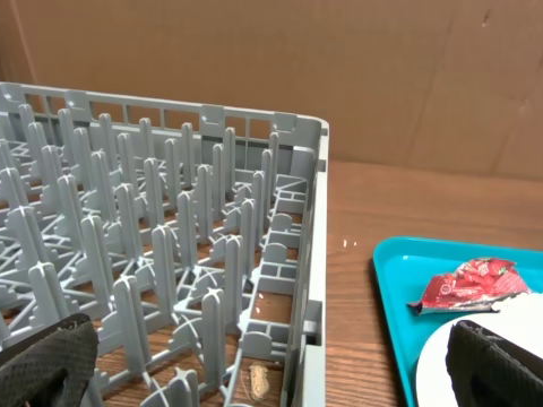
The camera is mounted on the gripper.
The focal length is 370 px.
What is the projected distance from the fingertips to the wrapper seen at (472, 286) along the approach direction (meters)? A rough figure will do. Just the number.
0.20

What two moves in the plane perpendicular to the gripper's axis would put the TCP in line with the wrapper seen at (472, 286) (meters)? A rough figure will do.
right 0.18, then down 0.14

